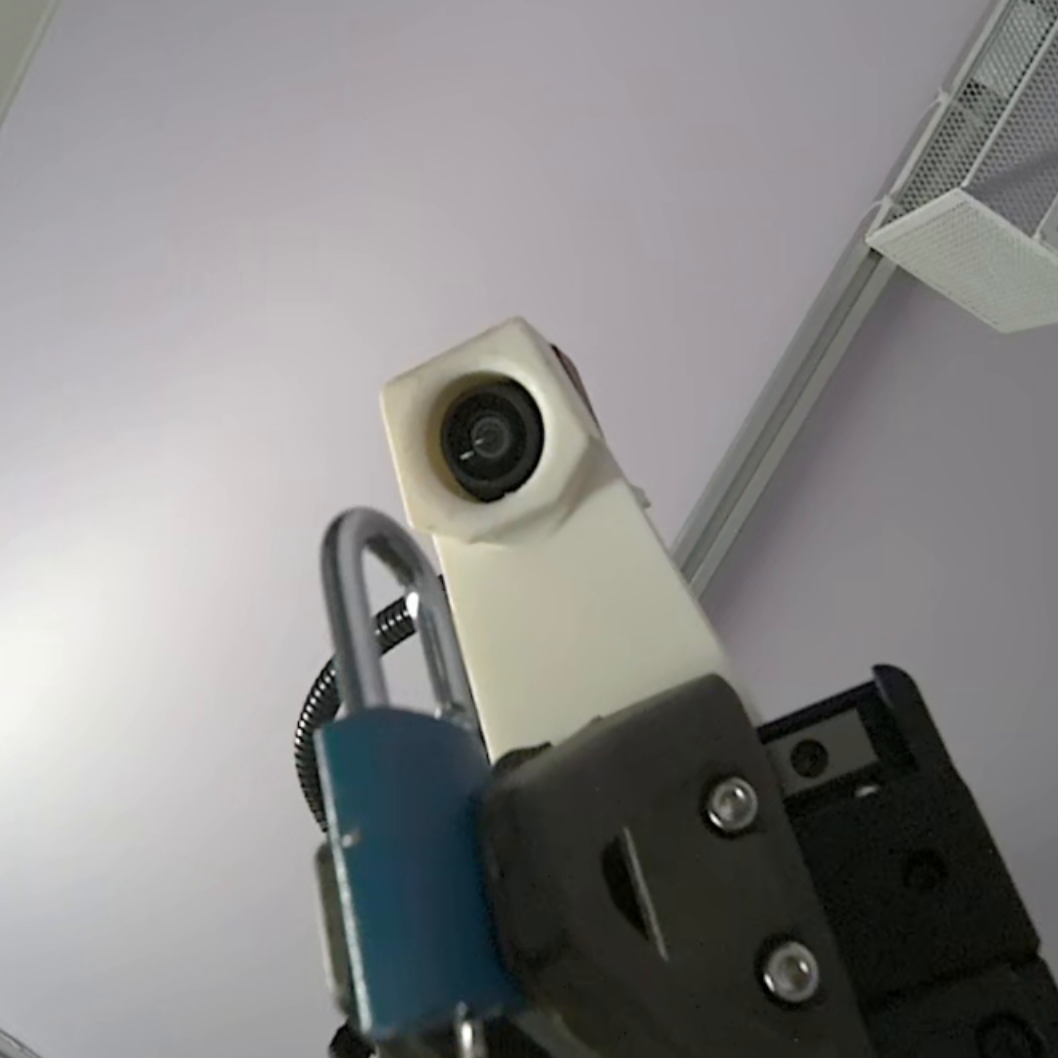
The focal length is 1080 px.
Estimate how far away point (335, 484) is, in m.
0.714
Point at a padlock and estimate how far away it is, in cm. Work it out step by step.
Position in the image: (402, 770)
Edges: (323, 781), (485, 758)
Size in the image = √((485 − 323)² + (781 − 758)²) = 164 px
True size ≈ 1.6 cm
Distance = focal length × true size ÷ size in the image = 1080 × 1.6 ÷ 164 = 10.5 cm
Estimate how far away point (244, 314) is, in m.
0.715
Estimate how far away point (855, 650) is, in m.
0.686
